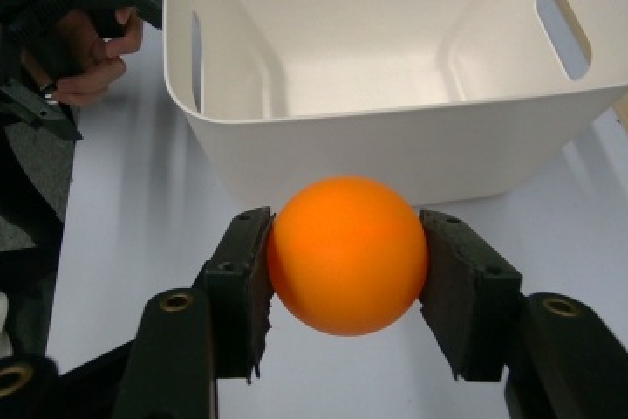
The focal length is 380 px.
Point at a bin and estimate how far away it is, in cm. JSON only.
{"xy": [409, 96], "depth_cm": 36.5}
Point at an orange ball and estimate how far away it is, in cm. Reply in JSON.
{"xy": [344, 255], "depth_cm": 8.0}
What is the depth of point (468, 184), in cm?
28.0
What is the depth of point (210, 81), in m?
0.284
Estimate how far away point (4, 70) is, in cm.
21.3
